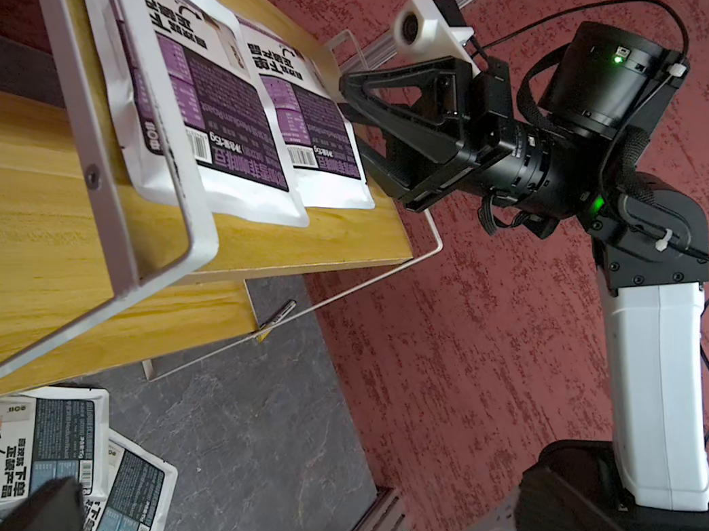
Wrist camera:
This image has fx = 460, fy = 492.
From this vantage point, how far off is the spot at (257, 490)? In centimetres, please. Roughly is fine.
60
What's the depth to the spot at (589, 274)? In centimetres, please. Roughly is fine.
78
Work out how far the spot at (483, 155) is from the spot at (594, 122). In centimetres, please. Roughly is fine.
9
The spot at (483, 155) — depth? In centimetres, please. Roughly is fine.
30
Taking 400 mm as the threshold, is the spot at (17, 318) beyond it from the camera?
No
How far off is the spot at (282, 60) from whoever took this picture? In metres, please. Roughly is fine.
0.26
